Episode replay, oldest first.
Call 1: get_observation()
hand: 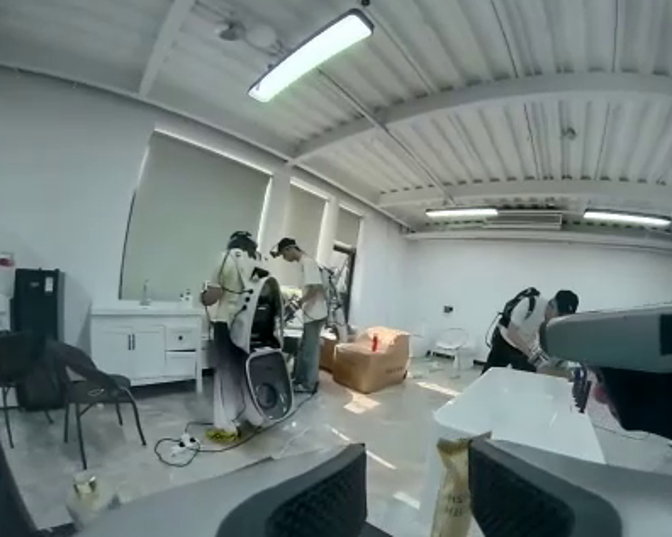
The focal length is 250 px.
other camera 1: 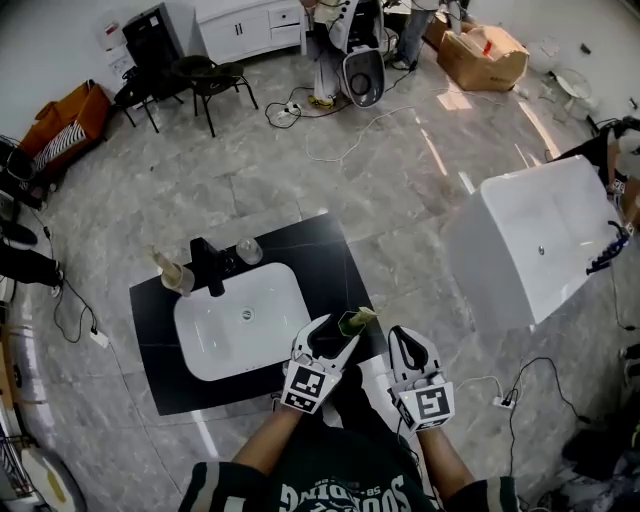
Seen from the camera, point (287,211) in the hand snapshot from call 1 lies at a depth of twelve feet.
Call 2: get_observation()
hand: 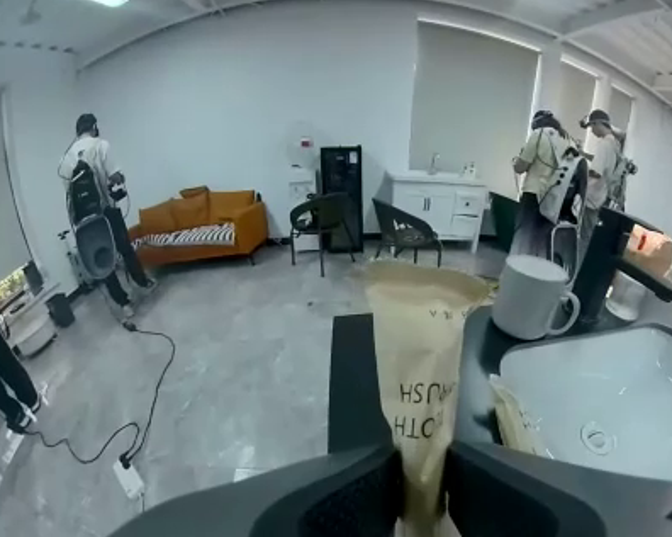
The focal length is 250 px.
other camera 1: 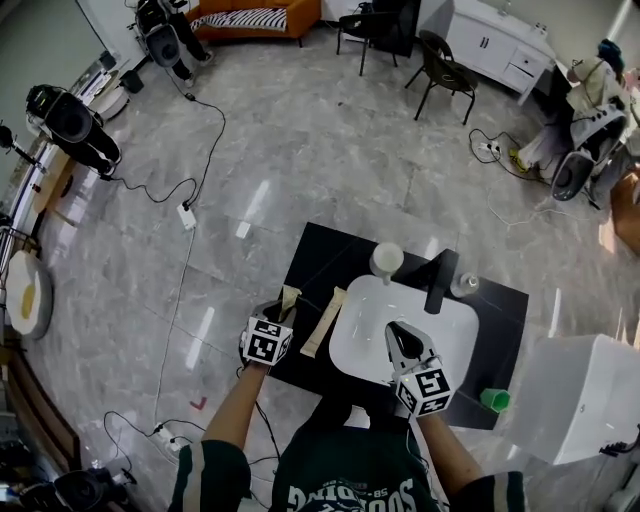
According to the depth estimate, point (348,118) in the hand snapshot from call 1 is nine feet from the camera.
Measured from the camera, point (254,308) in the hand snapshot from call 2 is six feet away.
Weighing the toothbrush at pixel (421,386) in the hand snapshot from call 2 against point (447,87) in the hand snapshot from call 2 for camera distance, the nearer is the toothbrush at pixel (421,386) in the hand snapshot from call 2.
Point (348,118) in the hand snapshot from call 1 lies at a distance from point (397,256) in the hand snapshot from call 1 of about ten feet.
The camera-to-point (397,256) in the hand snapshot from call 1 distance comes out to seventeen feet.
